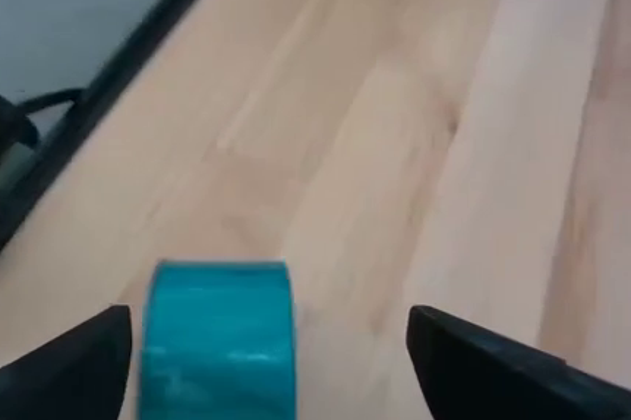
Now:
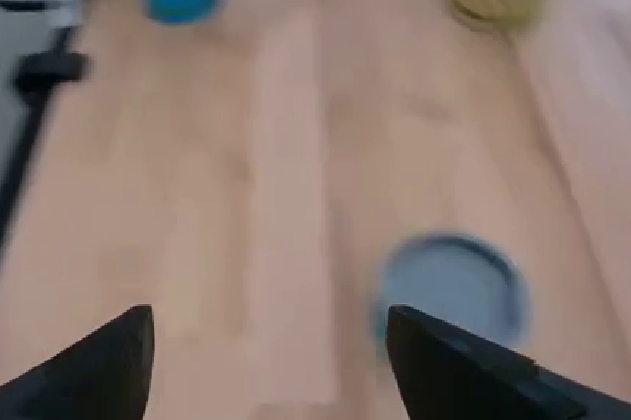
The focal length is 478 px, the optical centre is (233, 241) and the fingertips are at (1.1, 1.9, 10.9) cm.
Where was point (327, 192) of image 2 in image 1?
[573, 179]
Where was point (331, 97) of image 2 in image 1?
[616, 55]
